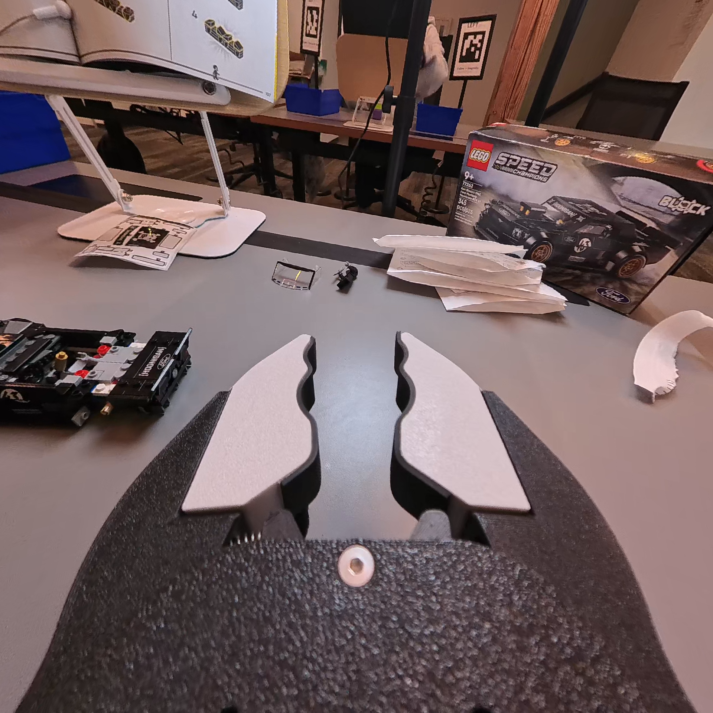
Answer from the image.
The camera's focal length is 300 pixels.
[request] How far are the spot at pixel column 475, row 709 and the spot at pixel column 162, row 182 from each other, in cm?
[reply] The real-world distance between the spot at pixel column 475, row 709 and the spot at pixel column 162, row 182 is approximately 73 cm.
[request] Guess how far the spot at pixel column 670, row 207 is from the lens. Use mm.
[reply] The camera sees the spot at pixel column 670, row 207 at a depth of 286 mm.
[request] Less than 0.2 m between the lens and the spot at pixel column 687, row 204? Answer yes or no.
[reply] no
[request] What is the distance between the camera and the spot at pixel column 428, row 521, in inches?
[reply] The spot at pixel column 428, row 521 sits 2 in from the camera.
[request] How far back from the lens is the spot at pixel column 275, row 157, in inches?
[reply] The spot at pixel column 275, row 157 appears at a camera distance of 146 in.
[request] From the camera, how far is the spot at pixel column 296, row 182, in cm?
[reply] The camera sees the spot at pixel column 296, row 182 at a depth of 187 cm.
